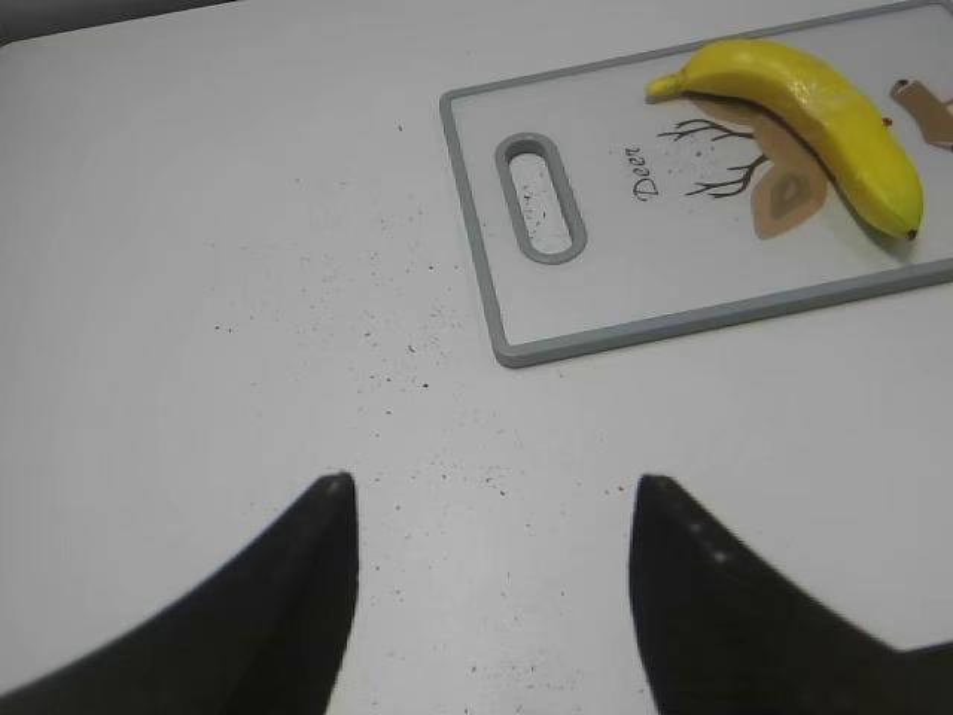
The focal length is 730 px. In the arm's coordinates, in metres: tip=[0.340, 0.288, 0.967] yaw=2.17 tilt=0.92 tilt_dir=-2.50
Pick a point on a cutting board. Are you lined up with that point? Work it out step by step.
Cutting board: pixel (597, 337)
Going straight down, the gripper lands at: (509, 696)
Error right in the picture: about 0.047 m
Error up in the picture: about 0.169 m
Picture right, in the arm's axes = (cos(yaw), sin(yaw)) = (cos(2.17), sin(2.17)) = (-0.564, 0.826)
Picture up, in the arm's axes = (-sin(yaw), cos(yaw)) = (-0.826, -0.564)
Move = error right * picture right + error up * picture up = 0.047 * (-0.564, 0.826) + 0.169 * (-0.826, -0.564) = (-0.166, -0.056) m
Target = tip + move = (0.340, 0.288) + (-0.166, -0.056) = (0.174, 0.232) m
Distance to move = sqrt((-0.166)^2 + (-0.056)^2) = 0.175 m
Lined up (within 0.02 m)? 0.175 >= 0.02, so no
